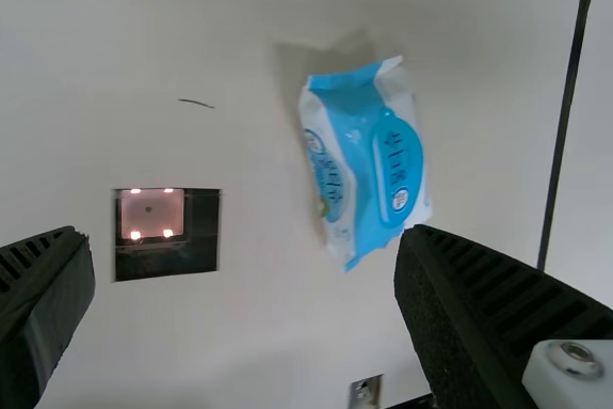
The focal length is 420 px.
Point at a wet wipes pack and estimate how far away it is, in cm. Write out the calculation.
Pixel: (365, 151)
Edge pixels: (349, 71), (386, 243)
Span in pixels = √((386 − 349)² + (243 − 71)²) = 176 px
Physical span ≈ 12.4 cm
Distance = focal length × physical span / span in pixels = 420 × 12.4 / 176 = 29.6 cm
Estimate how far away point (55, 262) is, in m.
0.095
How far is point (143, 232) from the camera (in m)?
0.272
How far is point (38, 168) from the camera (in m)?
0.239
